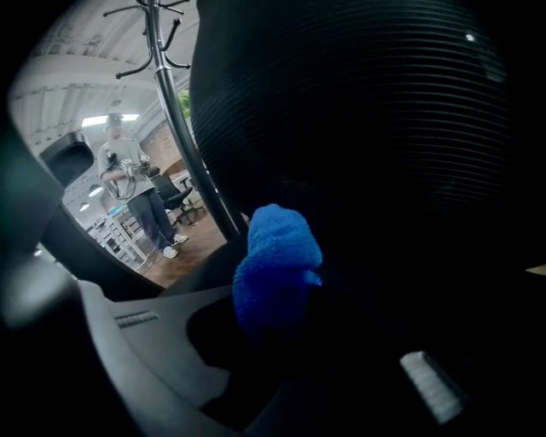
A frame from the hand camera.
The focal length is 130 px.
So how far is the black coat stand at x=170, y=119 from the surface at x=176, y=169? Answer in inches.
16 inches
So how far is the surface at x=180, y=148 from the surface at x=165, y=201? Answer in inches.
80 inches
So how far is the surface at x=273, y=290 from the surface at x=188, y=138? Answer in inches.
16 inches
So how far is the surface at x=220, y=225 from the surface at x=220, y=203? Answer in inches.
3 inches
